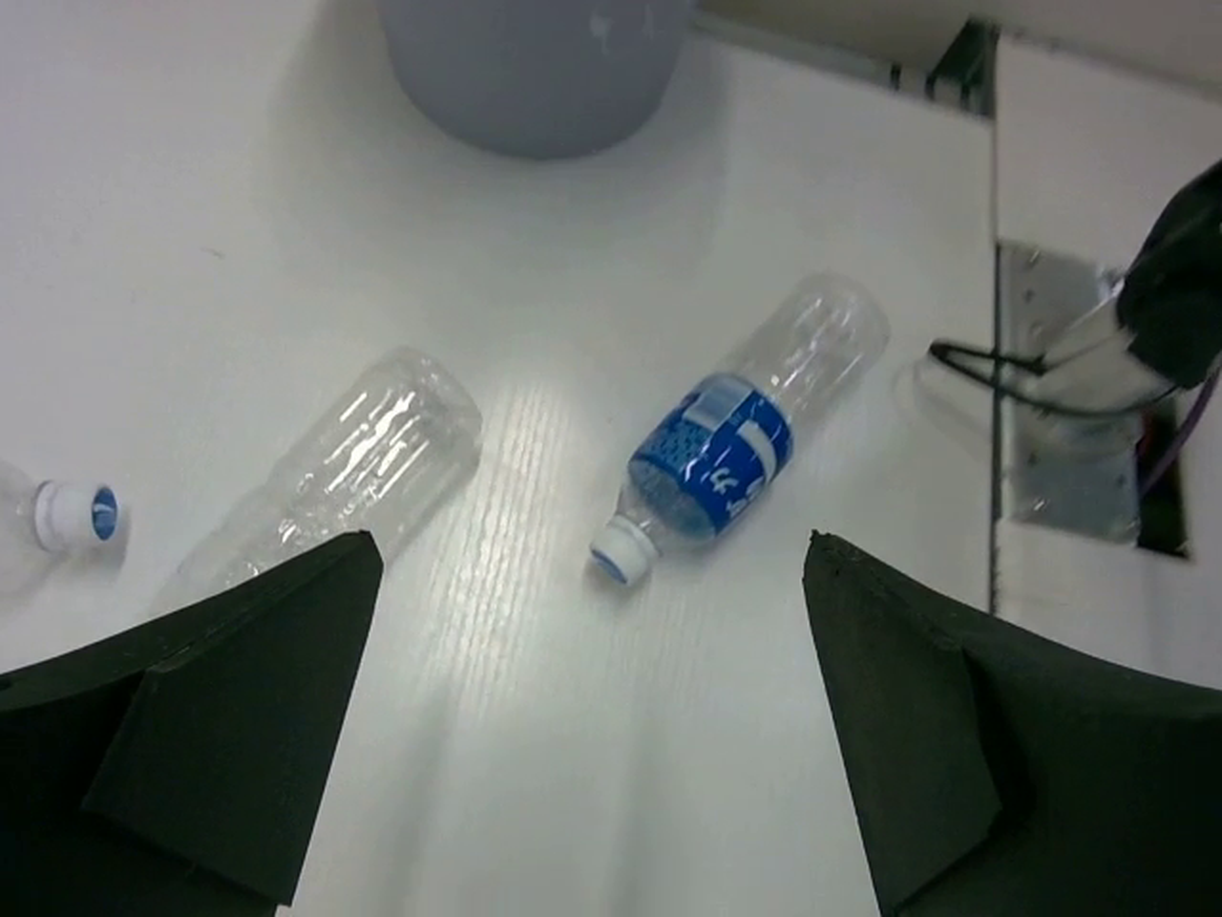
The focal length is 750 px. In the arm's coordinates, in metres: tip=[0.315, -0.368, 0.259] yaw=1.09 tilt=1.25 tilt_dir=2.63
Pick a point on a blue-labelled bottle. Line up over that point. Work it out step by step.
Blue-labelled bottle: at (732, 434)
Going straight down, the gripper lands at: (557, 677)
Gap right in the image ≈ 0.082 m
Gap up in the image ≈ 0.111 m
Image right, in the arm's axes = (cos(yaw), sin(yaw)) = (cos(1.09), sin(1.09)) = (0.462, 0.887)
Image up, in the arm's axes = (-sin(yaw), cos(yaw)) = (-0.887, 0.462)
Move = gap right × image right + gap up × image up = 0.082 × (0.462, 0.887) + 0.111 × (-0.887, 0.462) = (-0.061, 0.124) m
New position = tip + move = (0.315, -0.368) + (-0.061, 0.124) = (0.254, -0.244) m
Distance to move = √((-0.061)² + 0.124²) = 0.138 m
Lined up already (within 0.02 m)? 0.138 ≥ 0.02, so no
